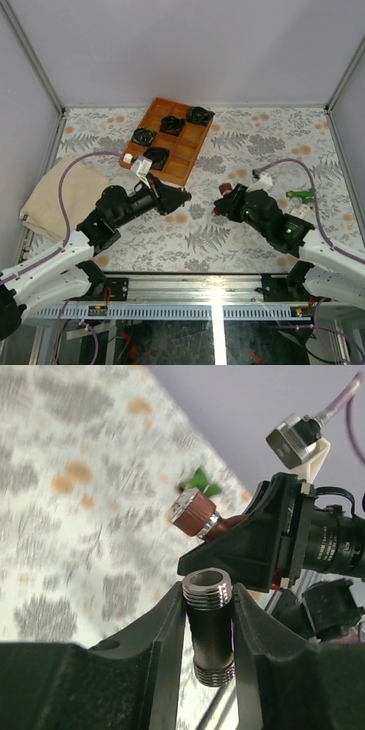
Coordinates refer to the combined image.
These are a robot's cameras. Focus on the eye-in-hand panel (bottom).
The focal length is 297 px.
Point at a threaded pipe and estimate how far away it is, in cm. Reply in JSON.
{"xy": [211, 635], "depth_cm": 12.2}
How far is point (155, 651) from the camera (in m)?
0.07
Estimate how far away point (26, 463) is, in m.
0.38
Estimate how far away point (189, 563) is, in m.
0.25
